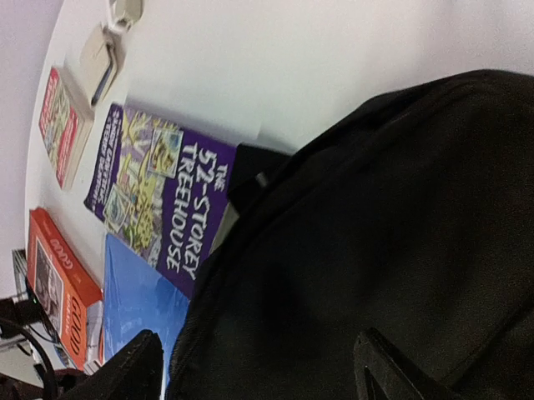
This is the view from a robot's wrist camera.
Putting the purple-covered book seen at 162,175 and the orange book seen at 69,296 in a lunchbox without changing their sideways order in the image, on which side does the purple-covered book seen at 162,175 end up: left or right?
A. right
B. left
A
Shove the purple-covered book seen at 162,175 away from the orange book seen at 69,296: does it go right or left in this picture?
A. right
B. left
A
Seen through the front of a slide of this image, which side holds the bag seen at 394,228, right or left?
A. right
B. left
A
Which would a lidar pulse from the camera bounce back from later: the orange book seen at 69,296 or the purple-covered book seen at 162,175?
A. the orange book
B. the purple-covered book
A
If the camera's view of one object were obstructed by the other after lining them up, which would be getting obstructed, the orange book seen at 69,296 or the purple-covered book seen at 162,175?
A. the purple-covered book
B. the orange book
B
